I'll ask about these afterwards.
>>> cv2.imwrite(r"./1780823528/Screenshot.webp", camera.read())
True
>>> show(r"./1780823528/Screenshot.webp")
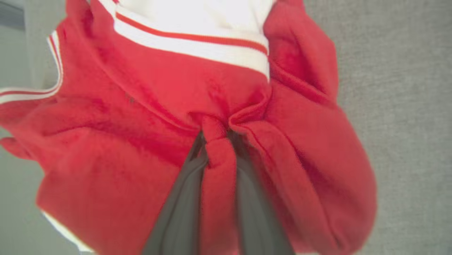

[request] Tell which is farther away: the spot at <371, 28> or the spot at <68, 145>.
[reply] spot at <68, 145>
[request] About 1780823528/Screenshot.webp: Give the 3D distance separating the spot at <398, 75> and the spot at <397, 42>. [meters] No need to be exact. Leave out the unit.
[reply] 0.02
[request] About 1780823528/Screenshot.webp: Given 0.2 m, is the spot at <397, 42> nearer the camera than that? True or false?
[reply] true
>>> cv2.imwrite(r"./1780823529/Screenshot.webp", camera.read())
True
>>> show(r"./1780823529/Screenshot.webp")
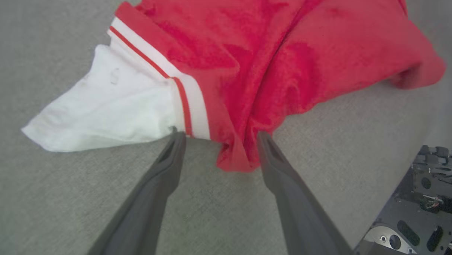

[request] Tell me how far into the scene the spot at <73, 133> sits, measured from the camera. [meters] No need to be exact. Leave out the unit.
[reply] 0.14
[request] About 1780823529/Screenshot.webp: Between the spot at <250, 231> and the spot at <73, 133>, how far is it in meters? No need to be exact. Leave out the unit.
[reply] 0.16
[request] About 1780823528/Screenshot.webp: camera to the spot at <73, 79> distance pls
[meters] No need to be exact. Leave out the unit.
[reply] 0.13
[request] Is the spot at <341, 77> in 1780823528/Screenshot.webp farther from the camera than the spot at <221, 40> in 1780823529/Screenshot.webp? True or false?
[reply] false
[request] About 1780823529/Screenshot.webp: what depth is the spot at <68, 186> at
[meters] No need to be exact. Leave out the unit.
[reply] 0.14
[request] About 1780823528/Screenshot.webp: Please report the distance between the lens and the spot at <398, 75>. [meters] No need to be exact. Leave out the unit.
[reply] 0.10
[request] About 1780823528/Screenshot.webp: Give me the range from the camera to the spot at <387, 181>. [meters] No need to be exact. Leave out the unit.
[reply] 0.11
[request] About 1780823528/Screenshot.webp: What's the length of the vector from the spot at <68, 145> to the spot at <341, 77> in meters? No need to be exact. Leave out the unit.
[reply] 0.20
